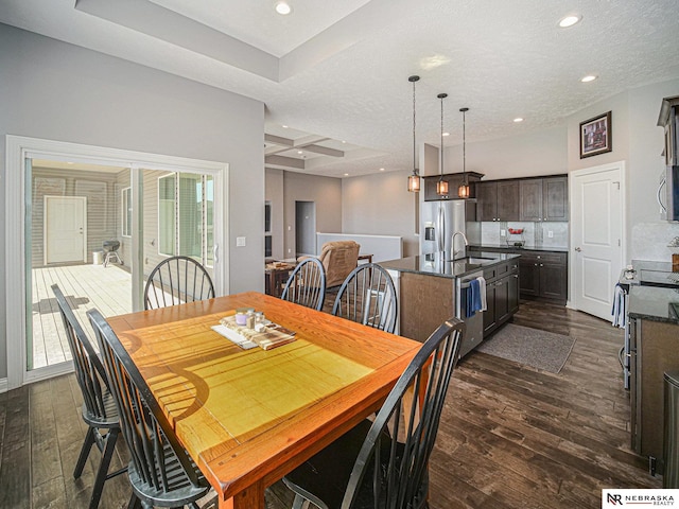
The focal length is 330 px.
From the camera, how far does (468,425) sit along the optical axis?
7.29 feet

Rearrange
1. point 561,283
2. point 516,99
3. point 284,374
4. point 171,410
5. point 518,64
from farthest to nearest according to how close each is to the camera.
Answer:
point 561,283 > point 516,99 > point 518,64 > point 284,374 > point 171,410

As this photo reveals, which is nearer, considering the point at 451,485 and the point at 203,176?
the point at 451,485

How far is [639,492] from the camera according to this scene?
5.34ft

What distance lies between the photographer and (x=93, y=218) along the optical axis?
10.4 ft

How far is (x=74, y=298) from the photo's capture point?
310cm

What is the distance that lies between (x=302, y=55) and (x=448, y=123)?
288 cm

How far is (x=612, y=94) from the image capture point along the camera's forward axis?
13.9 ft

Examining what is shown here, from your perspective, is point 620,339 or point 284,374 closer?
point 284,374

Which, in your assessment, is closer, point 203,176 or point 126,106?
point 126,106

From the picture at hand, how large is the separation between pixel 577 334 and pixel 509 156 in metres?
3.51

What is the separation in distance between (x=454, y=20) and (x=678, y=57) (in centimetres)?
263

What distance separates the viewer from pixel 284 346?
1.60 metres

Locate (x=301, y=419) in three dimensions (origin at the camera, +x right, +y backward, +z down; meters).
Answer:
(-0.12, -1.02, 0.51)

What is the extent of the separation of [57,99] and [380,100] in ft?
10.7

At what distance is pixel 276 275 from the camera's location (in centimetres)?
561

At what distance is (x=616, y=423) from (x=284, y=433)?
248 cm

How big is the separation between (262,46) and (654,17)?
131 inches

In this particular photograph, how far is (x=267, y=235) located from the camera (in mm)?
9023

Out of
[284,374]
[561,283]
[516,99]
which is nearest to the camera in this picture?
[284,374]

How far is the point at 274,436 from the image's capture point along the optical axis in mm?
940

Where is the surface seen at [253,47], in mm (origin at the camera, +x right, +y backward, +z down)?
(-858, -3291, -2059)

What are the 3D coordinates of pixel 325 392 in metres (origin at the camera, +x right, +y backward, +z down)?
(-0.05, -1.17, 0.49)
